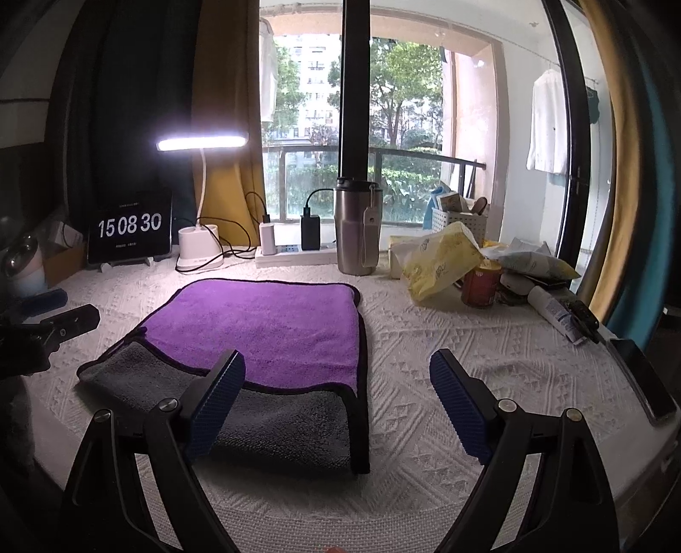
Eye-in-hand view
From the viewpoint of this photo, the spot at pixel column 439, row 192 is 51 cm away.
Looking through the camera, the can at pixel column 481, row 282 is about 33 cm away.
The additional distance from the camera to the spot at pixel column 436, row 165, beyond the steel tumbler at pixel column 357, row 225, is 173 cm.
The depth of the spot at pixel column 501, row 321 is 30 cm.
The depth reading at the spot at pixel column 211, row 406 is 7 cm.
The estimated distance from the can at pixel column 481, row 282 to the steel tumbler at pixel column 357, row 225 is 21 cm.
